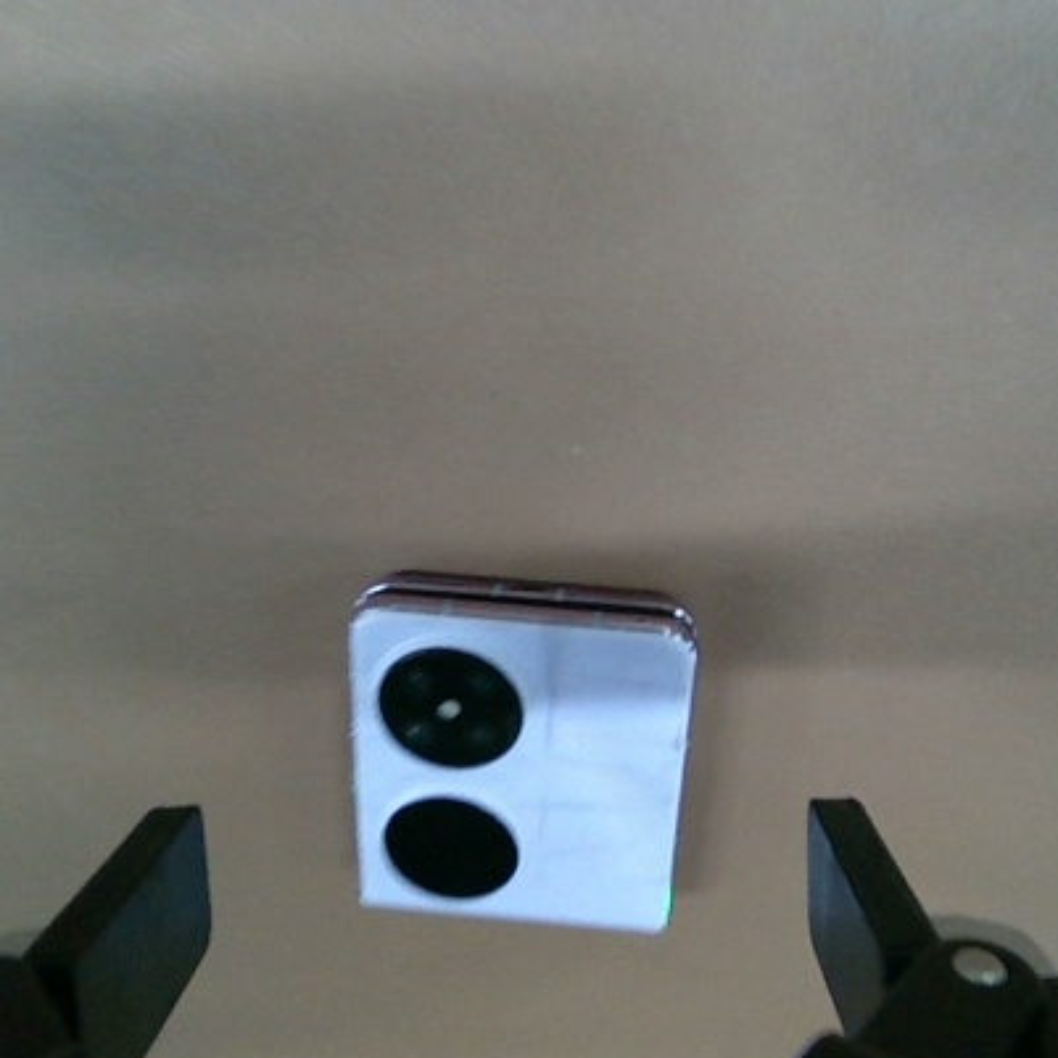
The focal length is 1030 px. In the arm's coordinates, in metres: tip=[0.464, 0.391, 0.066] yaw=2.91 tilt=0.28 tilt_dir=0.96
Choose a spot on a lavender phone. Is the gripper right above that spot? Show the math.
Lavender phone: at (523, 753)
Spot straight below the gripper: (550, 630)
Gap right in the image ≈ -0.006 m
Gap up in the image ≈ -0.030 m
Image right, in the arm's axes = (cos(yaw), sin(yaw)) = (cos(2.91), sin(2.91)) = (-0.973, 0.230)
Image up, in the arm's axes = (-sin(yaw), cos(yaw)) = (-0.230, -0.973)
Move = gap right × image right + gap up × image up = -0.006 × (-0.973, 0.230) + (-0.030) × (-0.230, -0.973) = (0.013, 0.028) m
Goal = tip + move = (0.464, 0.391) + (0.013, 0.028) = (0.477, 0.419) m
Length of the move = √(0.013² + 0.028²) = 0.031 m
Lined up (within 0.02 m)? 0.031 ≥ 0.02, so no
